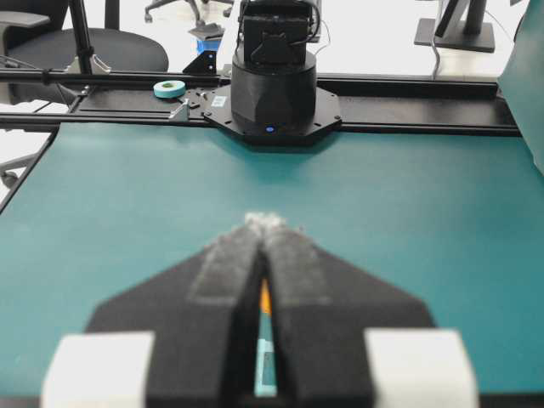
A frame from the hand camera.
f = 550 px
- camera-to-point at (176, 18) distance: 320.6 centimetres
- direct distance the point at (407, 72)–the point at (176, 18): 241.4 centimetres
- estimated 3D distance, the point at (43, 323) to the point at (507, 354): 40.6 centimetres
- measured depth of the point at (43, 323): 49.5 centimetres
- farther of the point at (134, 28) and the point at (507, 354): the point at (134, 28)
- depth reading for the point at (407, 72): 109.6 centimetres
